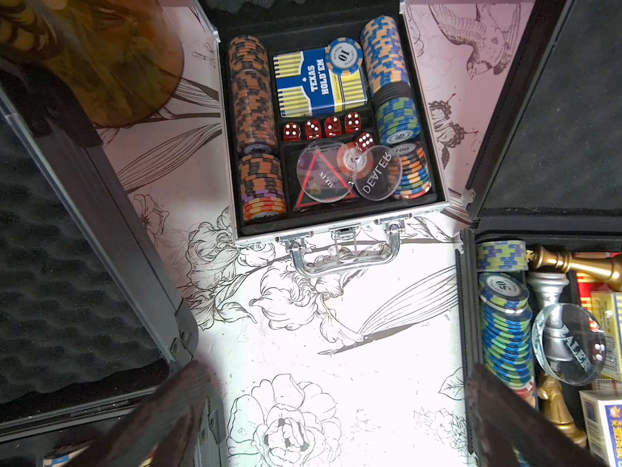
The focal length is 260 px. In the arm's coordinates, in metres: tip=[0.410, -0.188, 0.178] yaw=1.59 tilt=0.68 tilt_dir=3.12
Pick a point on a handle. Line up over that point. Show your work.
Handle: pixel (360, 261)
Going straight down, the gripper lands at: (332, 321)
Error right in the image ~ 0.027 m
Error up in the image ~ 0.053 m
Image right, in the arm's axes = (cos(yaw), sin(yaw)) = (cos(1.59), sin(1.59)) = (-0.019, 1.000)
Image up, in the arm's axes = (-sin(yaw), cos(yaw)) = (-1.000, -0.019)
Move = error right * image right + error up * image up = 0.027 * (-0.019, 1.000) + 0.053 * (-1.000, -0.019) = (-0.054, 0.026) m
Goal = tip + move = (0.410, -0.188) + (-0.054, 0.026) = (0.356, -0.162) m
Length of the move = sqrt((-0.054)**2 + 0.026**2) = 0.060 m
Already lined up (within 0.02 m)? 0.060 >= 0.02, so no
